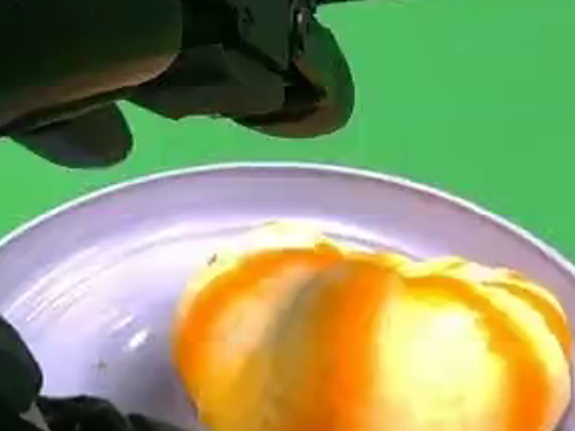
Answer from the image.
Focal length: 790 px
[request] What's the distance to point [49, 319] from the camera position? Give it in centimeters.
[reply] About 24.5cm from the camera.
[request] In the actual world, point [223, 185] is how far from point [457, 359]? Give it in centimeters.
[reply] I get 13.0cm.
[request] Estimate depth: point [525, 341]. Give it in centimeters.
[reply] That's 19.2cm.
